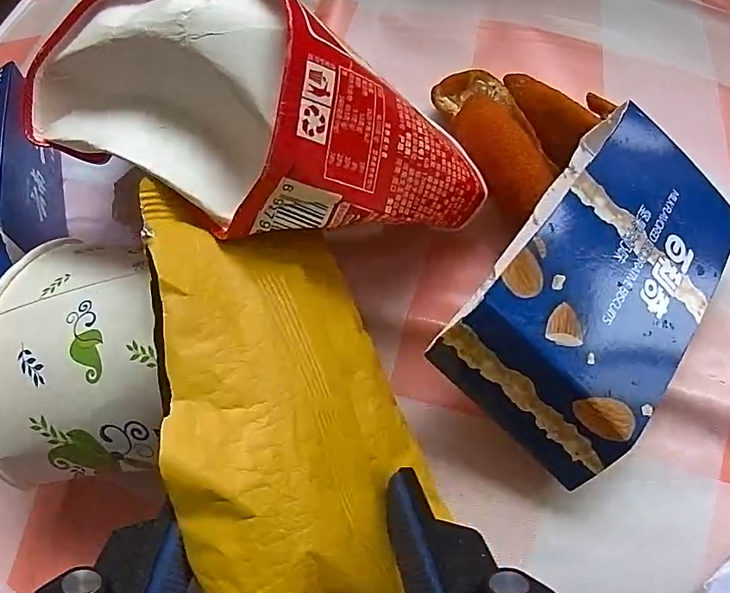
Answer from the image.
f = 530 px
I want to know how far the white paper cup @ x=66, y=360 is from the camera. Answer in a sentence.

The distance between the lens and the white paper cup @ x=66, y=360 is 11.9 cm.

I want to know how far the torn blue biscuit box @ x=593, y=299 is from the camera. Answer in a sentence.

The distance between the lens and the torn blue biscuit box @ x=593, y=299 is 12.7 cm.

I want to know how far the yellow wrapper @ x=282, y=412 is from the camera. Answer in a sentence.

The distance between the lens and the yellow wrapper @ x=282, y=412 is 10.4 cm.

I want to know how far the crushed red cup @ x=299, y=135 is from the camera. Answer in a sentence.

The distance between the lens and the crushed red cup @ x=299, y=135 is 10.8 cm.

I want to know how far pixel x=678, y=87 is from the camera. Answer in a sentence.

The distance between the lens and pixel x=678, y=87 is 18.8 cm.

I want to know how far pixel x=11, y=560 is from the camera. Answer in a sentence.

The distance between the lens and pixel x=11, y=560 is 14.9 cm.

